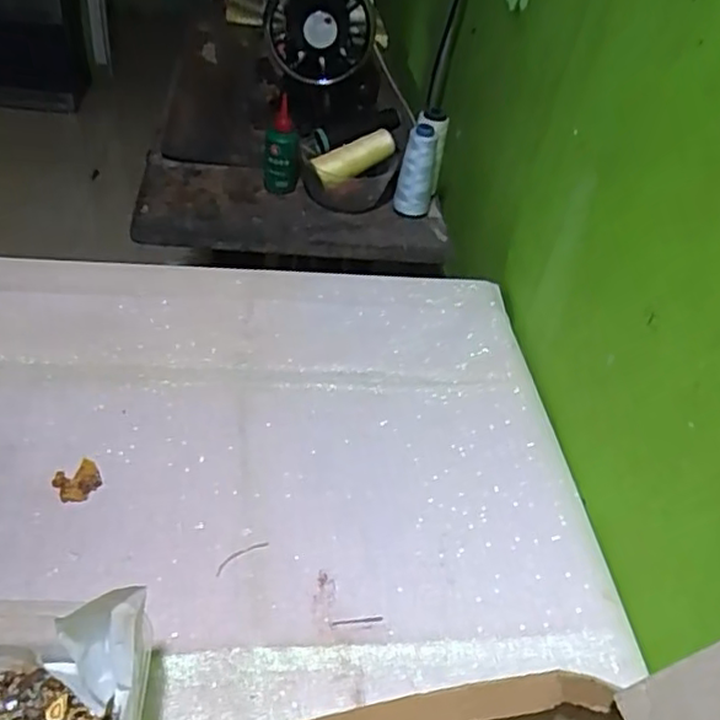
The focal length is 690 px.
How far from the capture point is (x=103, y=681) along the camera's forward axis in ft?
1.32

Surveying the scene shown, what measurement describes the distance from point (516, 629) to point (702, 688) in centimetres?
18.0

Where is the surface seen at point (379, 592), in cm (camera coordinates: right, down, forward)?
(1.4, 17.0, 50.0)

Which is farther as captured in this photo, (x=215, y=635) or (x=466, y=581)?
(x=466, y=581)

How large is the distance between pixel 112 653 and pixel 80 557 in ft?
0.39

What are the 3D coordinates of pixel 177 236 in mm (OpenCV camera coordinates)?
(-217, -147, 825)

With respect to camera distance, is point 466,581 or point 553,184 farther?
point 553,184

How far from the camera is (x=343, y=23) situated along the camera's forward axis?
2.701 feet

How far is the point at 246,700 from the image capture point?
43.3 centimetres

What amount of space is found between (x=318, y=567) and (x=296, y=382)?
0.647 ft

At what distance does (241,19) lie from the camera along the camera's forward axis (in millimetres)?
1265

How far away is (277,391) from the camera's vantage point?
64.3 centimetres

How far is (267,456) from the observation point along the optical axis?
582 mm

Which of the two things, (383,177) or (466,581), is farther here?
(383,177)

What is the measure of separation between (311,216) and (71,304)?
1.024 feet

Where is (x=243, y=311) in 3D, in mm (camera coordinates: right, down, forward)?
(-119, -50, 706)

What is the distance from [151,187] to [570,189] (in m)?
0.53

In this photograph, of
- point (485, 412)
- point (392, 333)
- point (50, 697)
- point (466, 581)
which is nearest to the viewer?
point (50, 697)

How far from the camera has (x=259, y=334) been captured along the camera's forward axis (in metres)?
0.69

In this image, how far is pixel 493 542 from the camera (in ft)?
1.78

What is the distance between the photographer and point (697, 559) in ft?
1.47

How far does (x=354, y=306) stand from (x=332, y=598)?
325 millimetres

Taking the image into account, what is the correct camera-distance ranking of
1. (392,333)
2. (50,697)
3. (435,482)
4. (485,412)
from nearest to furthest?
1. (50,697)
2. (435,482)
3. (485,412)
4. (392,333)
